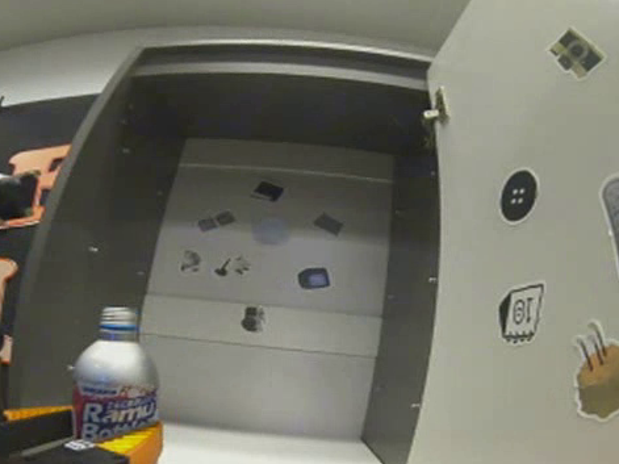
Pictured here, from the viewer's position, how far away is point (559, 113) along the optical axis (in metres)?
0.205

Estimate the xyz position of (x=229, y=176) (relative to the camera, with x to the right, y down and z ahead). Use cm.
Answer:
(-14.1, -11.7, 74.4)

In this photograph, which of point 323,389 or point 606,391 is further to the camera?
point 323,389

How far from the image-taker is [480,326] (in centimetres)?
27.0

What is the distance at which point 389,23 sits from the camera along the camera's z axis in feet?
6.012

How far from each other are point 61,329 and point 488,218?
41.7 cm

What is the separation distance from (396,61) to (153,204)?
439 millimetres

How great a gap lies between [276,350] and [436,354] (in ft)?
1.138

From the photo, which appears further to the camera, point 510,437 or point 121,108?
point 121,108

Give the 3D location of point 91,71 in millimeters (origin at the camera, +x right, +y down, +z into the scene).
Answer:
(-772, -742, 1319)

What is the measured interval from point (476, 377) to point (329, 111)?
1.604ft

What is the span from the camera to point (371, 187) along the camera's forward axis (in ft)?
2.500

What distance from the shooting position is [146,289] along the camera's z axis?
64.3 centimetres

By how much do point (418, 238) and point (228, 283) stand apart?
0.325 metres

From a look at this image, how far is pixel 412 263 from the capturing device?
52.0 cm

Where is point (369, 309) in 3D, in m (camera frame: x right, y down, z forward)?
(0.101, 0.142, 0.672)

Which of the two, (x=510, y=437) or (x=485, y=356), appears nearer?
(x=510, y=437)

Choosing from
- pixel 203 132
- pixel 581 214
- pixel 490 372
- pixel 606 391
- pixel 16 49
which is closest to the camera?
pixel 606 391

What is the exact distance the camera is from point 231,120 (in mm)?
671

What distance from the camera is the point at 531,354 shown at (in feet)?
0.642

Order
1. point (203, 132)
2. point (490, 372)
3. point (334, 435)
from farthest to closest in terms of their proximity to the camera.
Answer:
1. point (203, 132)
2. point (334, 435)
3. point (490, 372)

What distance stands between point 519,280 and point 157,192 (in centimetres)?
56.8

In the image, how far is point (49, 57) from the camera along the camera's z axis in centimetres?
135.6
